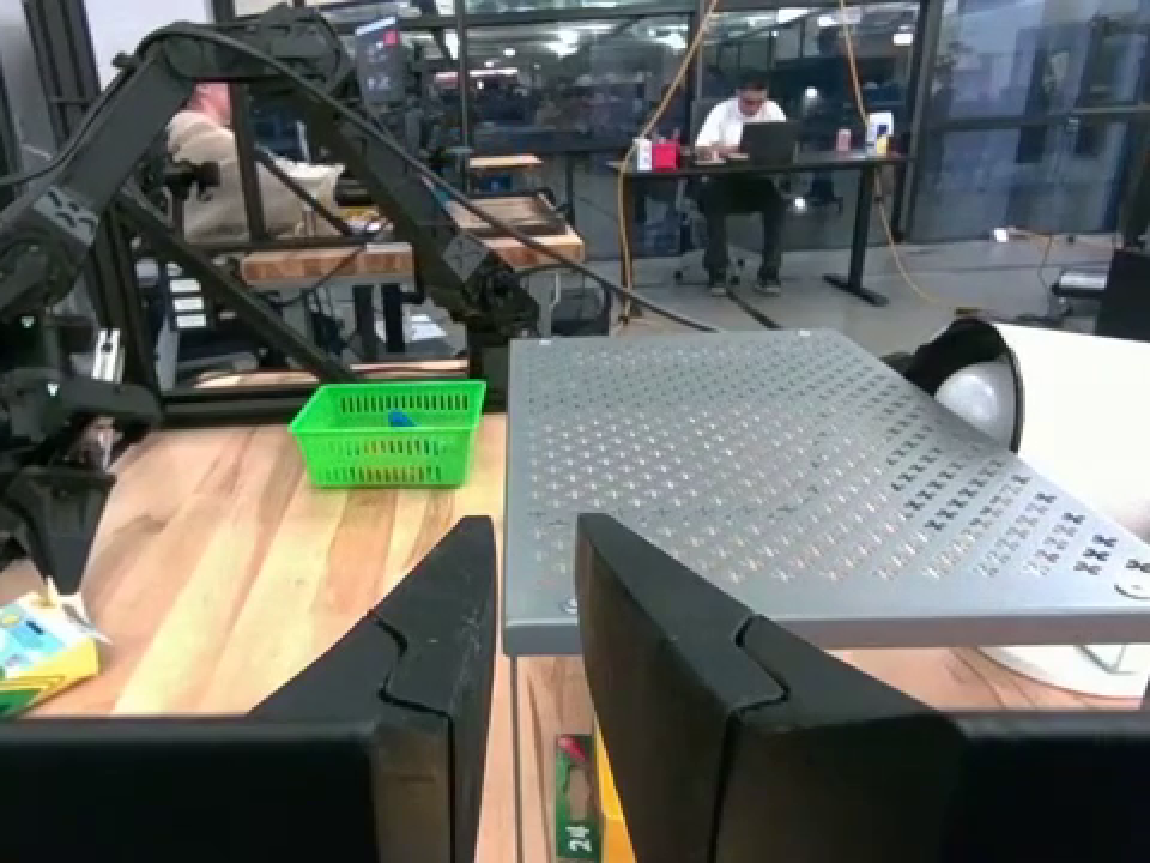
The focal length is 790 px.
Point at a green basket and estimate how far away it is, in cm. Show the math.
Position in the image: (365, 454)
Opposite edges: (293, 433), (475, 433)
Span in pixels = 475 - 293 = 182 px
Physical span ≈ 14.5 cm
Depth = focal length · physical span / span in pixels = 790 · 14.5 / 182 = 62.9 cm
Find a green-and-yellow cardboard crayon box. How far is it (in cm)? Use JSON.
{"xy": [8, 658], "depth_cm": 41.6}
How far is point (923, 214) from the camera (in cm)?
401.4
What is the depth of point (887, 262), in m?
4.265
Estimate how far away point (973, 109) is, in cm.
377.8
